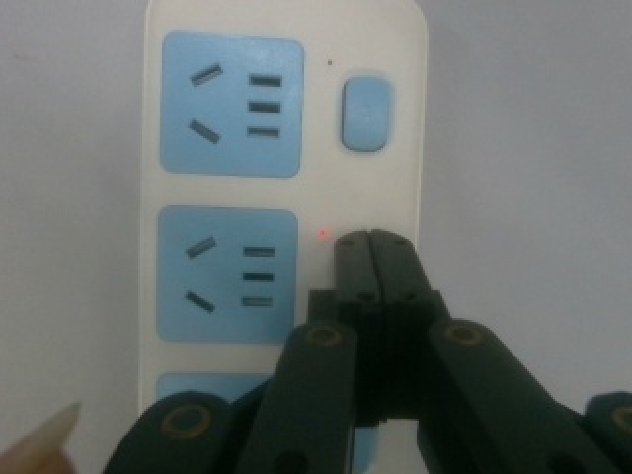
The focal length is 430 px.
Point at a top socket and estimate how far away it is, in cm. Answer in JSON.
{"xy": [232, 105], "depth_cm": 10.5}
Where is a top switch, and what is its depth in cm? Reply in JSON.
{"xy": [368, 115], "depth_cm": 10.6}
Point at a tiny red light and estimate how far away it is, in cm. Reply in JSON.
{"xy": [324, 234], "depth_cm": 10.8}
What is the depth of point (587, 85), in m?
0.142
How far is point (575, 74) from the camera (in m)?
0.141
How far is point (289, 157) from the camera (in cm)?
10.6
